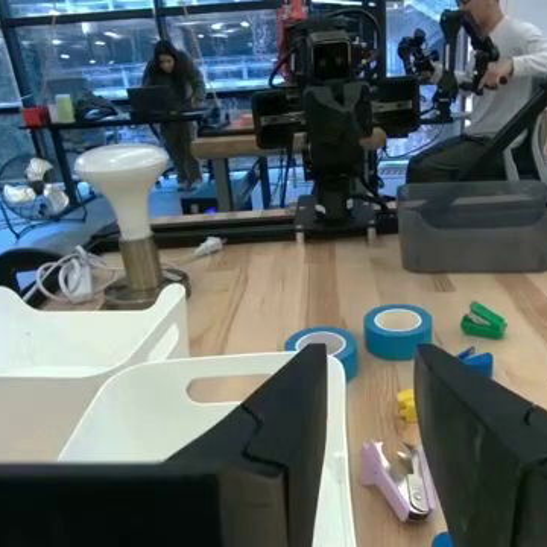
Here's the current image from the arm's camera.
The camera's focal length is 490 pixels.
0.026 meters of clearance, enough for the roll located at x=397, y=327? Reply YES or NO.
NO
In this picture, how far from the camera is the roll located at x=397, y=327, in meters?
Depth: 0.45 meters.
